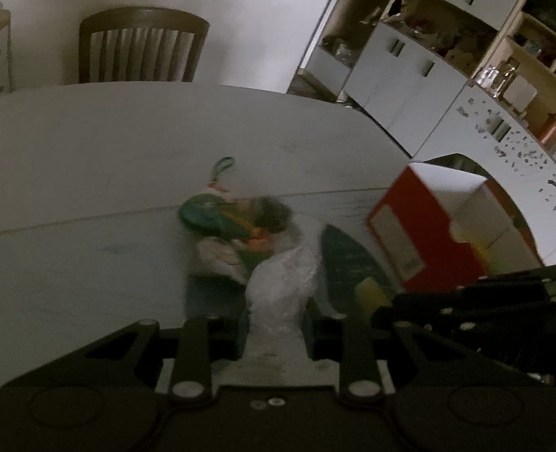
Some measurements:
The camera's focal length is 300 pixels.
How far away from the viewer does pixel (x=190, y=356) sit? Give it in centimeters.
7 centimeters
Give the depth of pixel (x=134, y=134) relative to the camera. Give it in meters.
0.33 meters
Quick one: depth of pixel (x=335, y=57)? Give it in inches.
95 inches
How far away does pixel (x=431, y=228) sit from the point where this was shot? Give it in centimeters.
30 centimeters
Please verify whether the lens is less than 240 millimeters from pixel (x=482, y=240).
no
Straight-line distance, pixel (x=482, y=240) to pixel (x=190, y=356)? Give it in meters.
0.55 meters
